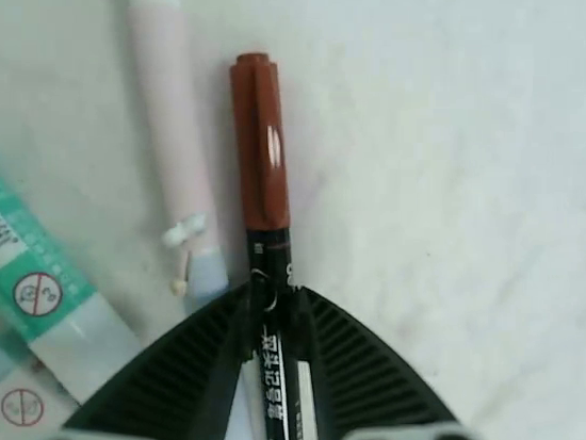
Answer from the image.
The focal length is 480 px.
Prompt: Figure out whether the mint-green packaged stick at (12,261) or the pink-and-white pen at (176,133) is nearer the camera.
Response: Looking at the pink-and-white pen at (176,133) and the mint-green packaged stick at (12,261), what sits nearer the lens is the mint-green packaged stick.

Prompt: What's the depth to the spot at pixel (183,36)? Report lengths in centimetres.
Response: Seen from the camera, the spot at pixel (183,36) lies at a depth of 12.6 cm.

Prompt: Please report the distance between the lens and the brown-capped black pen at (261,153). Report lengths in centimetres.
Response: In camera coordinates, the brown-capped black pen at (261,153) has a depth of 11.7 cm.

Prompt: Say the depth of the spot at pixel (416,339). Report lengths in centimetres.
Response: In camera coordinates, the spot at pixel (416,339) has a depth of 14.6 cm.

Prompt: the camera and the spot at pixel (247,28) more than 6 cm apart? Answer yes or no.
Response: yes

